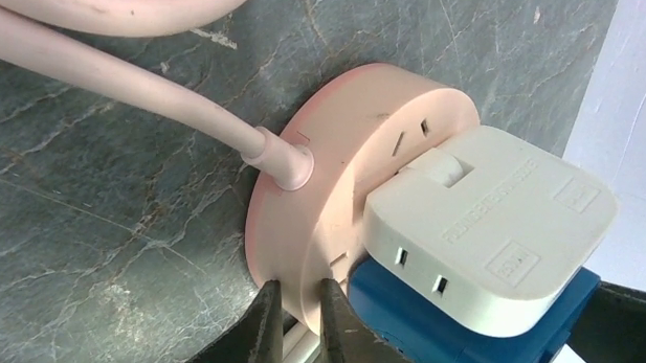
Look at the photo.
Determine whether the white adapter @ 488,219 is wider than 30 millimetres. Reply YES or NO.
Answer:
YES
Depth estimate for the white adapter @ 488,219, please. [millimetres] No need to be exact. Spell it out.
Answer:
One hundred twenty-four millimetres
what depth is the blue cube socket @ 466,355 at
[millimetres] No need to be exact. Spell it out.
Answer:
One hundred thirty millimetres
